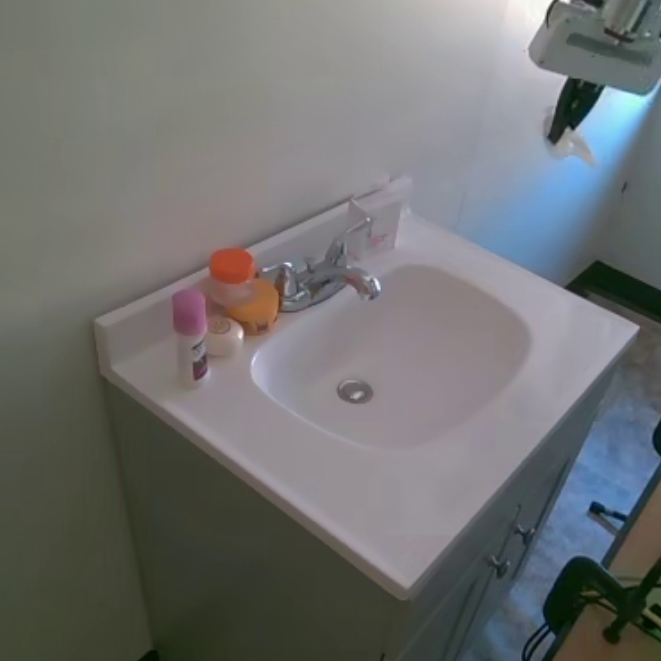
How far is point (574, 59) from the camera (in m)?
0.931
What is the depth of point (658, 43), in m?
0.931
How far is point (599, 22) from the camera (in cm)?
90.2
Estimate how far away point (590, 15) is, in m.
0.902
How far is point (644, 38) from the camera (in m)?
0.923
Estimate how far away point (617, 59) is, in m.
0.945
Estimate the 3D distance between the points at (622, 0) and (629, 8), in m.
0.013
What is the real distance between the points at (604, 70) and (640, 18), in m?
0.081
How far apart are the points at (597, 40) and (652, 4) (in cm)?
7.5
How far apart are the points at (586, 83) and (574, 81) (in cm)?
2.0
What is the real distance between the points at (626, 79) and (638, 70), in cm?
1.9
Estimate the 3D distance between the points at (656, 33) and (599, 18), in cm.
7.8
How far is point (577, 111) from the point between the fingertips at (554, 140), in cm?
5.4
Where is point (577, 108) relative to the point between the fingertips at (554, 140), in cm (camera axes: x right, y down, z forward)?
2.2, -2.9, -4.5
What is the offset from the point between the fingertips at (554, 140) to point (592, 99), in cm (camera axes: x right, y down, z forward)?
4.0, -4.0, -5.1
